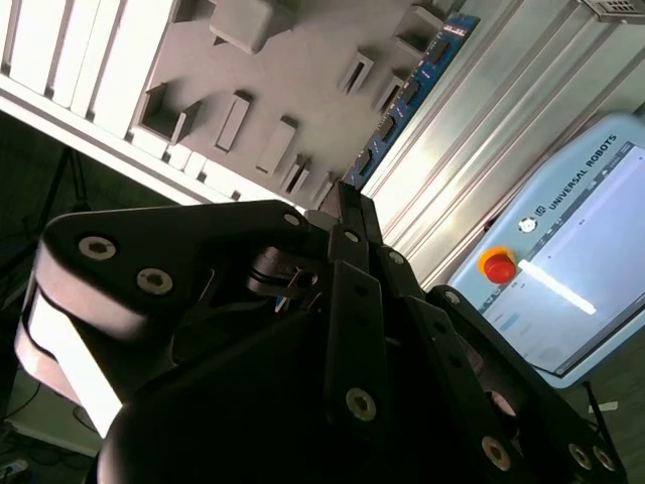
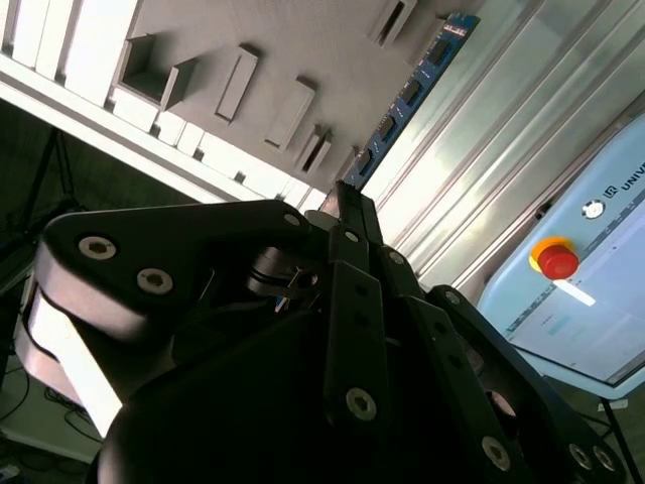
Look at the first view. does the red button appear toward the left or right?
right
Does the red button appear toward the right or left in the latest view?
right
